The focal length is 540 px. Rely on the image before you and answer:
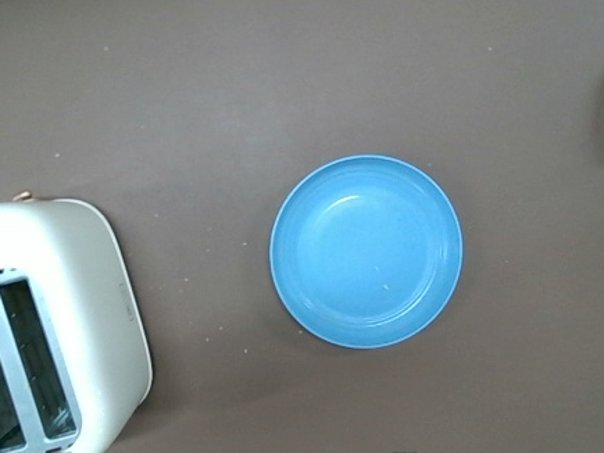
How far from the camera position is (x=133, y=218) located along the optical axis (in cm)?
55.8

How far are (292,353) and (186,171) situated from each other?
8.83 inches

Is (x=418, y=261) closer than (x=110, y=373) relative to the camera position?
No

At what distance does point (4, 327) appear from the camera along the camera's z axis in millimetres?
395

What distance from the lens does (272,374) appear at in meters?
0.576

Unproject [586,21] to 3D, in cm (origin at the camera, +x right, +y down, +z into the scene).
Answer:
(29.6, -21.3, 59.0)

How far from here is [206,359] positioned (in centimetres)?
56.9

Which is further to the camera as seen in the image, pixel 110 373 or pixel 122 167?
pixel 122 167

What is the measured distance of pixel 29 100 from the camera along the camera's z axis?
21.44 inches

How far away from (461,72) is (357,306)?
26.7 centimetres

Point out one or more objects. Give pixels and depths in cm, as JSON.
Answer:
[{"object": "blue plate", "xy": [367, 250], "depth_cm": 57.1}, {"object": "white toaster", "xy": [24, 332], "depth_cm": 41.7}]

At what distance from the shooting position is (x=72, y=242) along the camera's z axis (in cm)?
42.9

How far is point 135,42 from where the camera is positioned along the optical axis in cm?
55.2

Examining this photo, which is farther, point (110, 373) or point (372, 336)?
point (372, 336)

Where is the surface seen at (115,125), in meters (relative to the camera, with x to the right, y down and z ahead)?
(-0.193, -0.104, 0.553)

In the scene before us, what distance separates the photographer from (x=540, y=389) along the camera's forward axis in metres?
0.601

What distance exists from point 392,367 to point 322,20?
1.228 ft

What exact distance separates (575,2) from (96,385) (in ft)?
1.964
